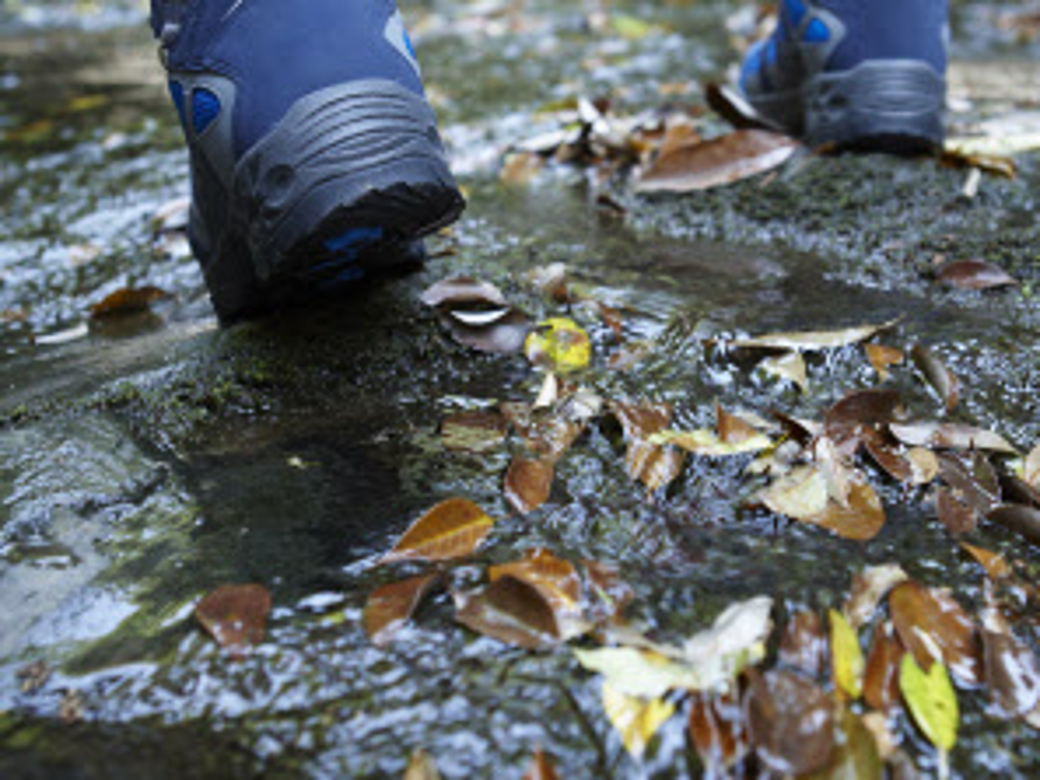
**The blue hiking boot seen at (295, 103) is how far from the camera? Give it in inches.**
19.0

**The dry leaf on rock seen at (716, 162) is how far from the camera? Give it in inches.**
27.8

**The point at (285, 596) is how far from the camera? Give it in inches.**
14.6

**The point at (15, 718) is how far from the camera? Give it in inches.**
13.2

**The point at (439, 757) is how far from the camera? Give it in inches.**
12.6

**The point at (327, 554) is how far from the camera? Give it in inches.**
15.4

